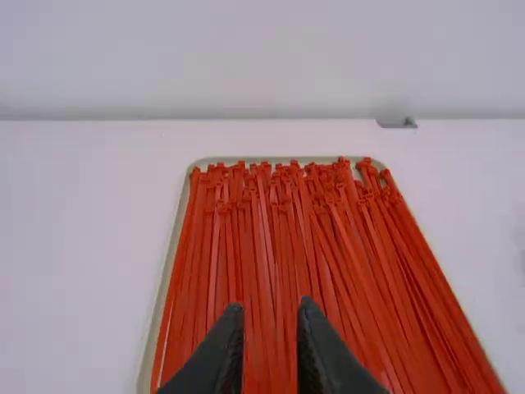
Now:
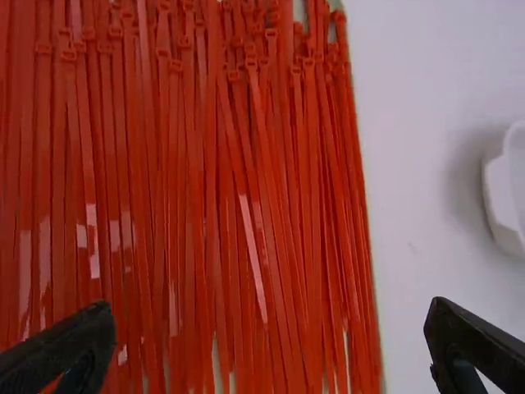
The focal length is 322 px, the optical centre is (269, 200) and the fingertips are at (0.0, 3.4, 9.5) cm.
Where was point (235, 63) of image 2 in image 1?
[319, 205]
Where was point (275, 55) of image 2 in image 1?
[345, 196]
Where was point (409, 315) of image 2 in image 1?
out of view
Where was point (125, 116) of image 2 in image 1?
[253, 239]
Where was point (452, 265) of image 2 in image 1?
out of view
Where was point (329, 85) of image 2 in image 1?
[389, 208]
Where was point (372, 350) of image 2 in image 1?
out of view
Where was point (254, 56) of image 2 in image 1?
[331, 198]
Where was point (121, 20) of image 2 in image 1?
[250, 192]
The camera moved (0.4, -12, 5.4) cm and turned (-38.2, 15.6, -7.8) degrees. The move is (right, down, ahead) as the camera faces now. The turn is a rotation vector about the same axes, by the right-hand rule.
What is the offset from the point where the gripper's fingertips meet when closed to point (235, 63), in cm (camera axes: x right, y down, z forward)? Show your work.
In image 1: (319, 205)
Lens distortion: small
With the camera's turn undone = (319, 205) rotated by (38.2, -15.6, 7.8) degrees = (245, -43)
Parallax in y = -43 - 63 = -106 px
Pixels from centre = -43 - 200 = -243 px
Depth = (focal length · move down - pixels from centre · move ahead) / parallax = (322 · (-12) - (-243) · 5.4) / (-106) = (-3864 - (-1312.2)) / (-106) = -2551.8 / (-106) = 24.1 cm
Right of the camera = (x - centre x) · depth / focal length = (235 - 269) · 24.1 / 322 = -2.5 cm
Down from the camera = (y - centre y) · depth / focal length = (63 - 200) · 24.1 / 322 = -10.3 cm
From the fingertips = (right, down, depth) - fingertips = (-2.5, -10.3, 24.1) - (0.0, 3.4, 9.5) = (-2.5, -13.7, 14.6) cm
Between the fingers? no
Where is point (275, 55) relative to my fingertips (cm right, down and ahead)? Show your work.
In image 1: (345, 196)
Lens distortion: small
With the camera's turn undone = (345, 196) rotated by (38.2, -15.6, 7.8) degrees = (278, -48)
Parallax in y = -48 - 55 = -103 px
Pixels from centre = -48 - 200 = -248 px
Depth = (focal length · move down - pixels from centre · move ahead) / parallax = (322 · (-12) - (-248) · 5.4) / (-103) = (-3864 - (-1339.2)) / (-103) = -2524.8 / (-103) = 24.5 cm
Right of the camera = (x - centre x) · depth / focal length = (275 - 269) · 24.5 / 322 = 0.5 cm
Down from the camera = (y - centre y) · depth / focal length = (55 - 200) · 24.5 / 322 = -11.0 cm
From the fingertips = (right, down, depth) - fingertips = (0.5, -11.0, 24.5) - (0.0, 3.4, 9.5) = (0.5, -14.4, 15.0) cm
Between the fingers? no
